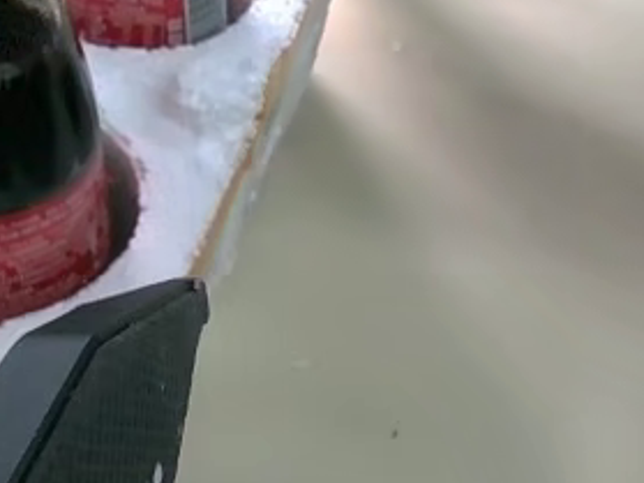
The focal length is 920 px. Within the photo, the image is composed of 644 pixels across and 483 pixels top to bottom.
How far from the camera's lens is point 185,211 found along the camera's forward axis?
0.643 ft

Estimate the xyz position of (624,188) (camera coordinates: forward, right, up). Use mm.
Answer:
(373, 127, 23)

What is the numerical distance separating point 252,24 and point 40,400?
184mm

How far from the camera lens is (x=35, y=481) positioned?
6.6 cm

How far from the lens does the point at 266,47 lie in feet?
0.78

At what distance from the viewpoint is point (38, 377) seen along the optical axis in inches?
2.94

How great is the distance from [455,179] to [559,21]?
14.2 centimetres

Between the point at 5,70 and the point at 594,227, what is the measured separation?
255 mm

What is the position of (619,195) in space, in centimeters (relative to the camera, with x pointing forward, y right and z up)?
(36.9, 12.4, 1.9)

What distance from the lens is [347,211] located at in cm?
33.4

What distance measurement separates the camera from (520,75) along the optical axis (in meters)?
0.41

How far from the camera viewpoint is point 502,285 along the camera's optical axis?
32.4 centimetres

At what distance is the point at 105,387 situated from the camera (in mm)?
78

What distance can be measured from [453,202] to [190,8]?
0.482 ft

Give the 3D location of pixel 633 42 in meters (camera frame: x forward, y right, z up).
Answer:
(0.451, 0.159, 0.102)

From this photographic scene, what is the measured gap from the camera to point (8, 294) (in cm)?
17.5

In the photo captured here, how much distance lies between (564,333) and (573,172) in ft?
0.29
